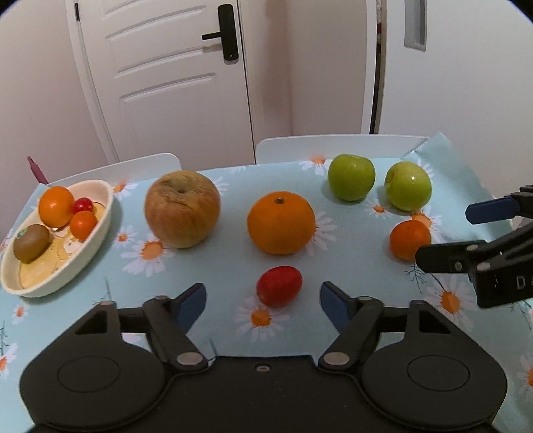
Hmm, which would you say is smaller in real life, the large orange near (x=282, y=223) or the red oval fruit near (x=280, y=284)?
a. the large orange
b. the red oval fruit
b
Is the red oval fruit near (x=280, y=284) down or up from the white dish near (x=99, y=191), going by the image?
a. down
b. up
a
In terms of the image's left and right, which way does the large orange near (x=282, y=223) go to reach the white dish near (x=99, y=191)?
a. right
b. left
b
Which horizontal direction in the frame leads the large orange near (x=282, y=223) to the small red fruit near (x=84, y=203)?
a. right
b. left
b
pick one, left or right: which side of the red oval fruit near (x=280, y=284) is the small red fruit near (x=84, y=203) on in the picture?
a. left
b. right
a
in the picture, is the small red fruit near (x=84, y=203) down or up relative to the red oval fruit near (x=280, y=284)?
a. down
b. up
b
